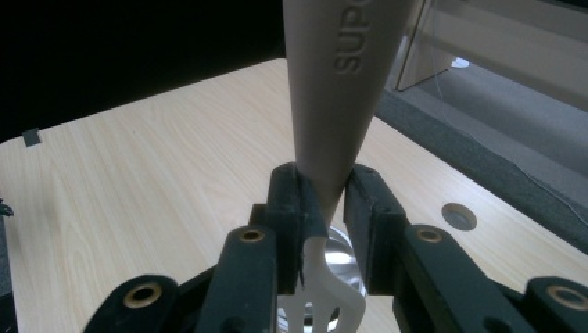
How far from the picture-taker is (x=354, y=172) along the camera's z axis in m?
0.095

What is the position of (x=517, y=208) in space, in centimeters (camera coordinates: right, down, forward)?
(94.5, 17.4, 125.2)

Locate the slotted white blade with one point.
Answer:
[319,297]

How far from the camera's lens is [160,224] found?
40.5cm

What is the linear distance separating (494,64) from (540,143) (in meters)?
0.527

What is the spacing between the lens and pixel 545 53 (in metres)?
1.206

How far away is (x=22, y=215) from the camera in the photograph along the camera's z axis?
15.82 inches

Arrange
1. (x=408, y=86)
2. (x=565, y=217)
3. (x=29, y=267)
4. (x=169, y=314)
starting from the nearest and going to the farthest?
(x=169, y=314), (x=29, y=267), (x=565, y=217), (x=408, y=86)

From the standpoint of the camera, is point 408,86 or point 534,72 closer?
point 534,72

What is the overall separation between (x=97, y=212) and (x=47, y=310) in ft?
0.415

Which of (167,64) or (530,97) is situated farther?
(530,97)

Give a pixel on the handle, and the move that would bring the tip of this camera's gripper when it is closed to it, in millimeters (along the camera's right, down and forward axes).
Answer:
[343, 83], offset (2, -26, -49)

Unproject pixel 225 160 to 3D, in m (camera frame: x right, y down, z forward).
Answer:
(-0.110, -0.011, 0.492)

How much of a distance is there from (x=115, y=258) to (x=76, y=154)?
0.220 m

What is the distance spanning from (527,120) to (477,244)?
1.700 metres

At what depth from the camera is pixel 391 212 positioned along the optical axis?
0.244 feet

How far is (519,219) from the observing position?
0.439m

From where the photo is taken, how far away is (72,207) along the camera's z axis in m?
0.415

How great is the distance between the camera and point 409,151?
1.731 feet
